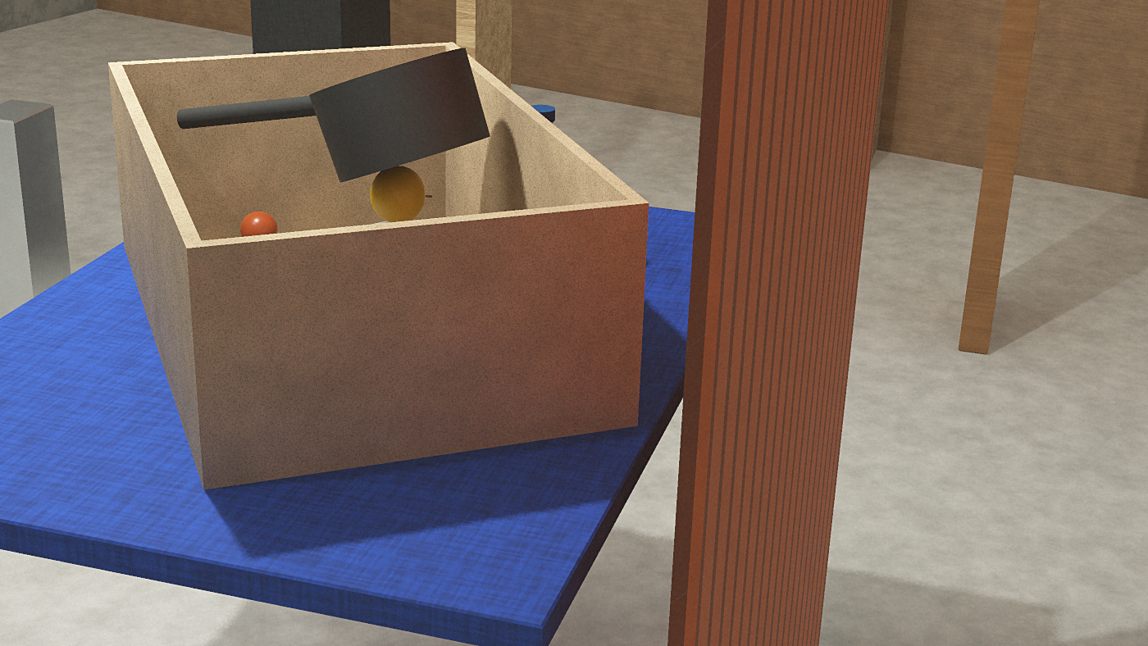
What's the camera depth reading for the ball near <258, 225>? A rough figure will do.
186 cm
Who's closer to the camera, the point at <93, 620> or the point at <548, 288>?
the point at <548, 288>
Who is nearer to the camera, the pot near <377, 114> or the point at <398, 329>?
the point at <398, 329>
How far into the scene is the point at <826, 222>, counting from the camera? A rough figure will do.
160 cm
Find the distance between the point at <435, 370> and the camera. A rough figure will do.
141 cm
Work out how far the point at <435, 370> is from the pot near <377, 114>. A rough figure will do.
33 cm
